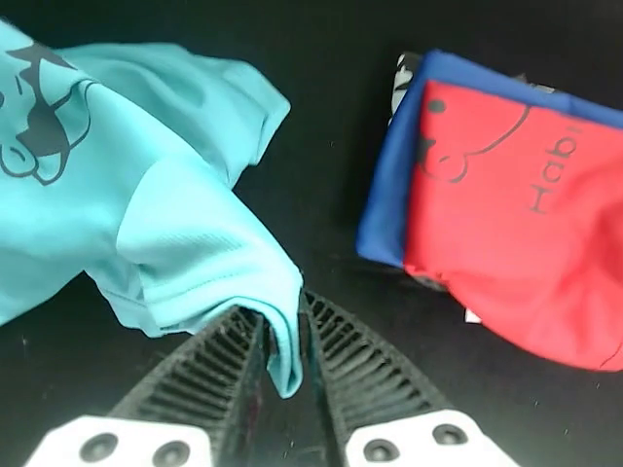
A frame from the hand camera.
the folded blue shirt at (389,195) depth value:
27.6 cm
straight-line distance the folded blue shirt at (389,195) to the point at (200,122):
12.1 cm
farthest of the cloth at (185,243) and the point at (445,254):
the point at (445,254)
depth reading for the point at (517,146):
26.3 cm
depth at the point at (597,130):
26.7 cm
